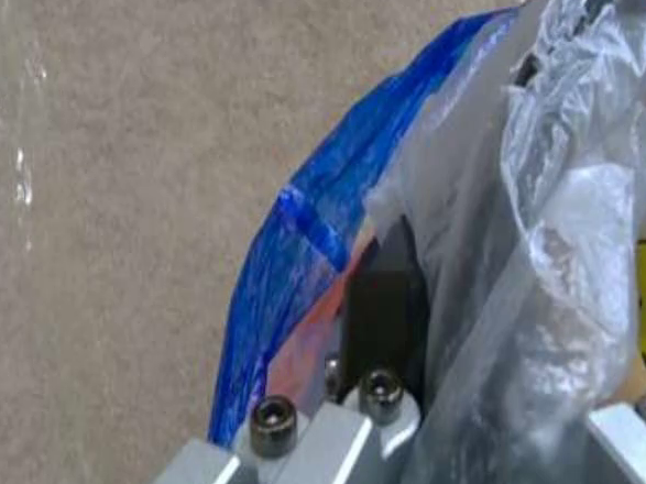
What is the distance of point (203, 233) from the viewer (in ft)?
1.42

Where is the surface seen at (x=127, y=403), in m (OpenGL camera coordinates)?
(-0.134, -0.084, -0.384)

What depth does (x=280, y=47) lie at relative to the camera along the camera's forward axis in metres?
0.50

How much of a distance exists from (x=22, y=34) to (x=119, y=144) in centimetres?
9.8

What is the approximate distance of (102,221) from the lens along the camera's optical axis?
41.6 cm

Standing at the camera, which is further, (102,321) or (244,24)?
(244,24)

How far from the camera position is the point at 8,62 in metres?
0.43

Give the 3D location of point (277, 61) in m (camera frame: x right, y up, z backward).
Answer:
(-0.039, 0.123, -0.498)

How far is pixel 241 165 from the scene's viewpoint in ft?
1.50

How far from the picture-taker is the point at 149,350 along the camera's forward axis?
398mm

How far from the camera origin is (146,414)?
1.264ft

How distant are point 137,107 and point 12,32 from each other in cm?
9.8

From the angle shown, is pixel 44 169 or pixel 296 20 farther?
pixel 296 20

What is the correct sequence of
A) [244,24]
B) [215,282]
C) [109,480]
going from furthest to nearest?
[244,24]
[215,282]
[109,480]

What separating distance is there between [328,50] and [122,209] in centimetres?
21.8

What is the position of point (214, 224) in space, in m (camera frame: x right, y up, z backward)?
(-0.085, 0.010, -0.438)

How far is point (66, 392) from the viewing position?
1.238 ft

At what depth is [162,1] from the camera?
0.48m

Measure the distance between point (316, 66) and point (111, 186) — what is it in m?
0.20

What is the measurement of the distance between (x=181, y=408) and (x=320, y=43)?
0.919ft

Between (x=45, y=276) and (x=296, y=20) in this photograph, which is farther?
(x=296, y=20)

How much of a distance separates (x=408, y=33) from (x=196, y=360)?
0.33m

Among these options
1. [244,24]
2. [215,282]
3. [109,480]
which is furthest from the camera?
[244,24]
